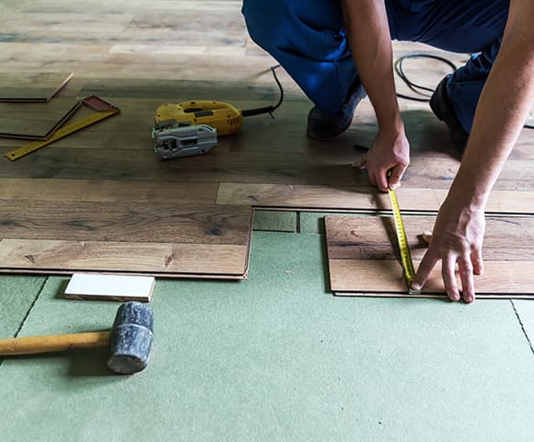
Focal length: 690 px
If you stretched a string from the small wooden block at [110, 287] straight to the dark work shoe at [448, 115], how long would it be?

approx. 3.0 ft

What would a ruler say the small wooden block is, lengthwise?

approx. 0.5 ft

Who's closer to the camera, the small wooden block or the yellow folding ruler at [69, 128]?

the small wooden block

